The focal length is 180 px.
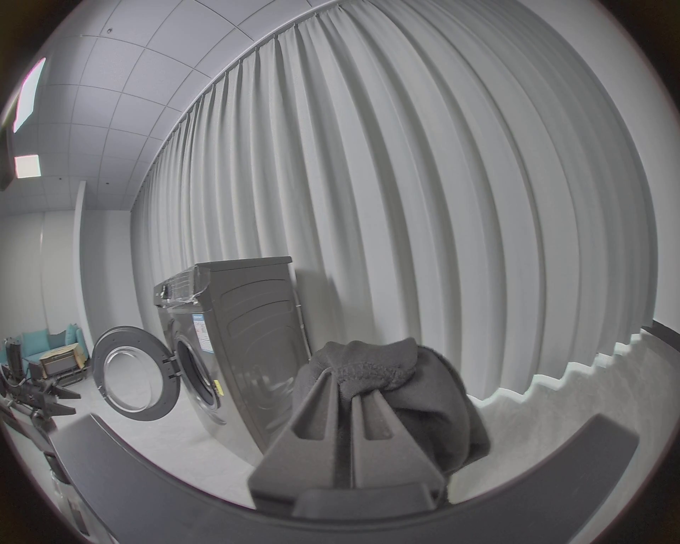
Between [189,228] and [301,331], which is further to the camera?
[189,228]

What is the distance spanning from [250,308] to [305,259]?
1.332 ft

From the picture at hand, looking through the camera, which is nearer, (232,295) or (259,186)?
(232,295)

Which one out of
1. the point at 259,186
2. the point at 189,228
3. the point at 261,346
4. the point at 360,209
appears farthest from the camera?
the point at 189,228

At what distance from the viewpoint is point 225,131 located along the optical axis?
1084mm

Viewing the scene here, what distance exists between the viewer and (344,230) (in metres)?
0.82

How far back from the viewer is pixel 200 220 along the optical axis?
1240 mm

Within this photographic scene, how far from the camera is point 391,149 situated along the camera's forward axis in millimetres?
707

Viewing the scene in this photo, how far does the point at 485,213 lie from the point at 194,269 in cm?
98.1

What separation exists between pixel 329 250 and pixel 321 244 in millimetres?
87

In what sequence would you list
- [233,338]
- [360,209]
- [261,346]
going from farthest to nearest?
[360,209], [261,346], [233,338]

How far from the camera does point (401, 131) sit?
0.65 metres

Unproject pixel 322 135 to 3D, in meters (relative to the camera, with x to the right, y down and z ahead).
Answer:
(-0.091, -0.691, 0.802)

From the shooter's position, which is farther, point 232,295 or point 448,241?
point 448,241

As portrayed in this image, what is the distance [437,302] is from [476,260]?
0.23m

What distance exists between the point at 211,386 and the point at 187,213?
1524 millimetres

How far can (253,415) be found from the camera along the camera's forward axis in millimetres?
446

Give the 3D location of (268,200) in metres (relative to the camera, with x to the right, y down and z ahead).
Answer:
(-0.404, -0.407, 0.964)

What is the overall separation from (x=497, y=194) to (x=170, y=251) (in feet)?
8.55

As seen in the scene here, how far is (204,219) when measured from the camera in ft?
3.87

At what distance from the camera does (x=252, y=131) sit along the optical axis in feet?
3.06

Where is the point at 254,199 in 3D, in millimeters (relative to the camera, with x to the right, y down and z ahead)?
(-504, -428, 986)

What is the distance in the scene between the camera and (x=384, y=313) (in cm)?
80.9
